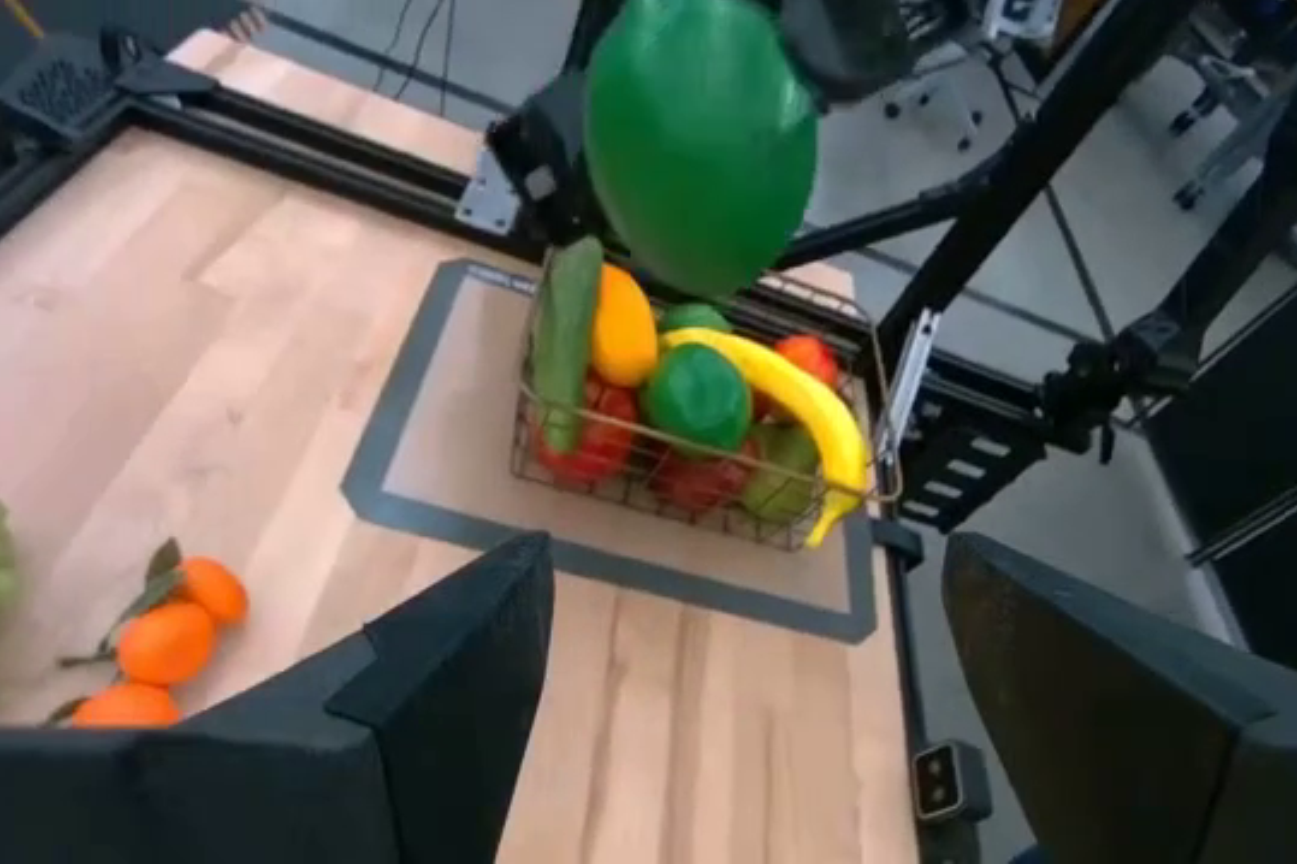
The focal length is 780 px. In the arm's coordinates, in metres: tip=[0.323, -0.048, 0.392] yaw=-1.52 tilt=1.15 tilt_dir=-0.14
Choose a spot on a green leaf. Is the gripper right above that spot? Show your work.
Green leaf: pixel (169, 554)
Going straight down, the gripper lands: below the picture
Gap right in the picture ≈ -0.172 m
Gap up in the picture ≈ 0.188 m
Picture right, in the arm's axes = (cos(yaw), sin(yaw)) = (cos(-1.52), sin(-1.52)) = (0.051, -0.999)
Picture up, in the arm's axes = (-sin(yaw), cos(yaw)) = (0.999, 0.051)
Move = gap right × picture right + gap up × picture up = -0.172 × (0.051, -0.999) + 0.188 × (0.999, 0.051) = (0.179, 0.181) m
Goal = tip + move = (0.323, -0.048) + (0.179, 0.181) = (0.502, 0.133) m
Distance to move = √(0.179² + 0.181²) = 0.255 m
Lined up (within 0.02 m)? 0.255 ≥ 0.02, so no
